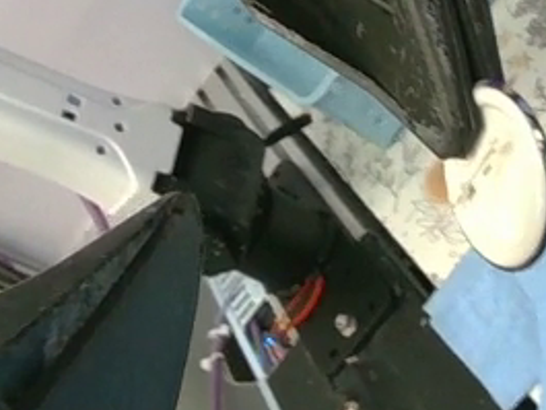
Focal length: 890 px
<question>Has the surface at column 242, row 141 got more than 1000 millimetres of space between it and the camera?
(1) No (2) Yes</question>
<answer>1</answer>
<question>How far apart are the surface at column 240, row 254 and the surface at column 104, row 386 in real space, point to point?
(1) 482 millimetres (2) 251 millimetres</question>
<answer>1</answer>
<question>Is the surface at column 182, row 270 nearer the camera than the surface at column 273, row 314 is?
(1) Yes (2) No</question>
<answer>1</answer>
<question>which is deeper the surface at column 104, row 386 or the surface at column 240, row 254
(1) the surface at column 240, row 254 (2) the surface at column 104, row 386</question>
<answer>1</answer>
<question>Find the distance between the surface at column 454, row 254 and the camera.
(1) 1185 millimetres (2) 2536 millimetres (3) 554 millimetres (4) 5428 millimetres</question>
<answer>3</answer>
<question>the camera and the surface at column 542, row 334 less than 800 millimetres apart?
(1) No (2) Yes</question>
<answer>2</answer>
